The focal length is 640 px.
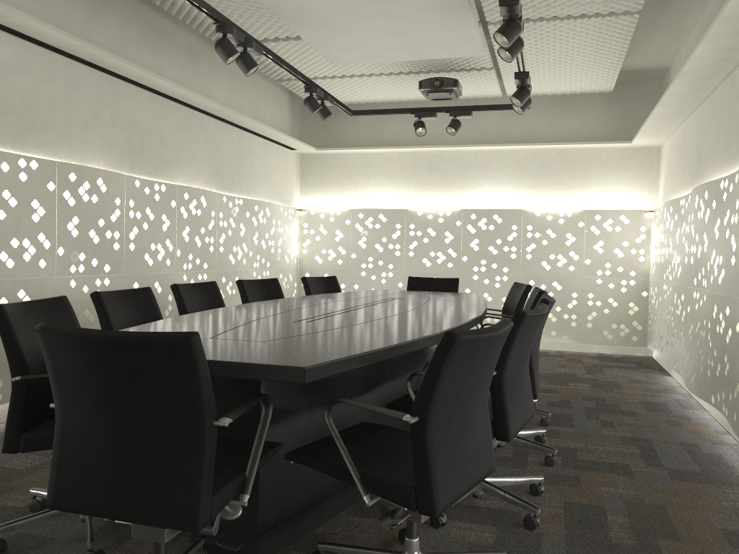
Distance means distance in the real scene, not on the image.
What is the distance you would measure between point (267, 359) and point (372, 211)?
5231 mm

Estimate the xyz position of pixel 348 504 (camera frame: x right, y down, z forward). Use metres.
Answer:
(-0.08, 0.83, 2.34)

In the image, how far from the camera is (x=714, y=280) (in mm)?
3584

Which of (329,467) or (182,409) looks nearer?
(182,409)

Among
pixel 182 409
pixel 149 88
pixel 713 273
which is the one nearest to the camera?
pixel 182 409

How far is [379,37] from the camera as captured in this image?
362cm

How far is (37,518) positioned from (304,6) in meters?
2.52

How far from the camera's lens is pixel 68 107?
3.73 m

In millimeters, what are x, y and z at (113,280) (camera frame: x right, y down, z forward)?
(-1637, 25, 4095)

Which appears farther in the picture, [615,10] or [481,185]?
[481,185]

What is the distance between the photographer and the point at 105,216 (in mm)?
3977

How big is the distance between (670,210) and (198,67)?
12.8 feet

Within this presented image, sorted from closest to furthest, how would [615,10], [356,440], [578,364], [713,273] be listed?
[356,440] < [713,273] < [615,10] < [578,364]

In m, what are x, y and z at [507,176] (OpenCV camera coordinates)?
(1.41, -1.03, 6.53)

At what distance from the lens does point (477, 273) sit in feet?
21.4

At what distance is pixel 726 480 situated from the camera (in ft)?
8.97

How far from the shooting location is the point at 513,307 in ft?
14.3

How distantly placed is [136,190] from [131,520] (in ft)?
10.6

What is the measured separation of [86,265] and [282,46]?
2244 mm

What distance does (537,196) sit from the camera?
254 inches

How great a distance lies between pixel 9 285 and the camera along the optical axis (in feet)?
10.7

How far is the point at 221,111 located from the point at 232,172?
0.73 metres

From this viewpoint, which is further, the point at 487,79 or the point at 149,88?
the point at 487,79
